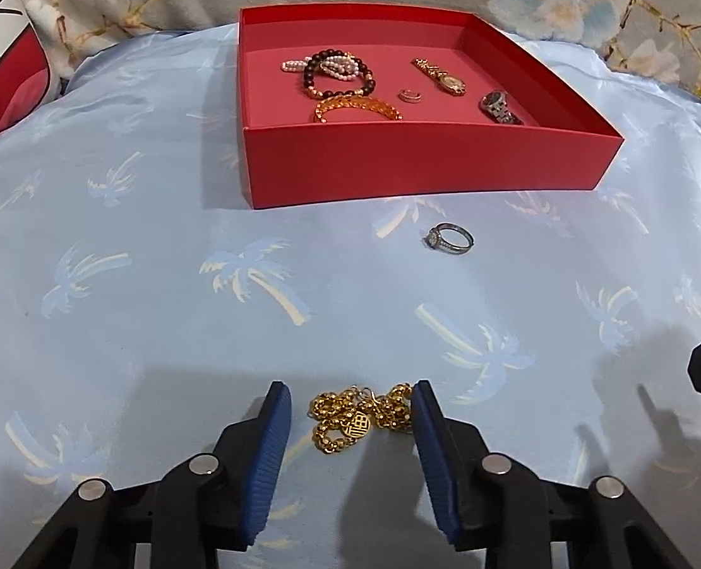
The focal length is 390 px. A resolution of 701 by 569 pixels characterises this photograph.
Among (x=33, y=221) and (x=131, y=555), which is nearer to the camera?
(x=131, y=555)

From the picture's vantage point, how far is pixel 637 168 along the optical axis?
0.271 m

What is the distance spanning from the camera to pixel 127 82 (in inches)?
11.16

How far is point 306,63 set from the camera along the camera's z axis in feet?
0.900

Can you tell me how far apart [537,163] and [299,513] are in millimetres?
221

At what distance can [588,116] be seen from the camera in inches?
8.99

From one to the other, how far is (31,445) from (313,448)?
0.110 metres

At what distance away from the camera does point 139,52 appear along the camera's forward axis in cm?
32.7

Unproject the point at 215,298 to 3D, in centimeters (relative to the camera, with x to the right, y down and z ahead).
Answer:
(-5.6, 0.6, 15.4)

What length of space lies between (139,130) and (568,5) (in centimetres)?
53.3

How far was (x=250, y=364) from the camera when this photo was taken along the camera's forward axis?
136 mm

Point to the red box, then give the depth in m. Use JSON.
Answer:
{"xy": [412, 164], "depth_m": 0.193}

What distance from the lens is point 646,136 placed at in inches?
12.28

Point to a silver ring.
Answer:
(449,238)

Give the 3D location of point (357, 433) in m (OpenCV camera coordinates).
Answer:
(0.002, 0.049, 0.122)

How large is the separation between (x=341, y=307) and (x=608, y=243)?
17.4 cm

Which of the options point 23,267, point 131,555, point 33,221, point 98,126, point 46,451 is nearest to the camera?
point 131,555

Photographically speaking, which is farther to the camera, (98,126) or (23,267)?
(98,126)

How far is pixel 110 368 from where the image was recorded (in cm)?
12.7

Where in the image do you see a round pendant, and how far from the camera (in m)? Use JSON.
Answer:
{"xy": [358, 424], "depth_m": 0.124}
